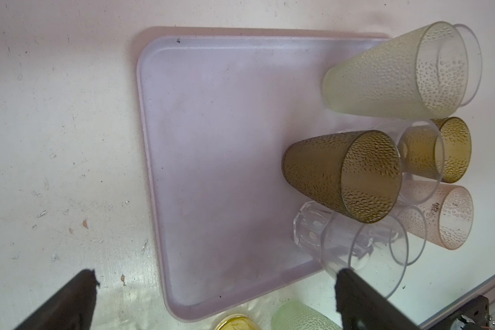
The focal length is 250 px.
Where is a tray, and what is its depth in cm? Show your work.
Position in the image: (231, 101)
Endpoints: (257, 296), (259, 37)
Span in the image = √((259 − 257)² + (296 − 37)²) = 259 px
True span ≈ 27.7 cm
Distance from the camera = focal length × true span ÷ span in the image = 250 × 27.7 ÷ 259 = 26.7 cm
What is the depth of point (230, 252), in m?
0.276
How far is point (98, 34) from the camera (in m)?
0.221
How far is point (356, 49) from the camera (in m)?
0.330
